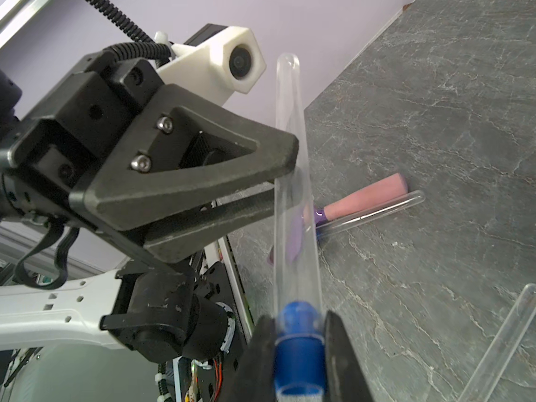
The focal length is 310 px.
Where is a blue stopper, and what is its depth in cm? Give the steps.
Position in the image: (299, 360)
Opposite edges: (276, 349), (323, 347)
Span in the image = √((323 - 276)² + (349 - 347)²) = 47 px
Physical span ≈ 1.2 cm
Distance = focal length · physical span / span in the image = 310 · 1.2 / 47 = 7.9 cm
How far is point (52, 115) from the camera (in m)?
0.119
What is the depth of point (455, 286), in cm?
29.0
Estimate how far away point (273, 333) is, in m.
0.086
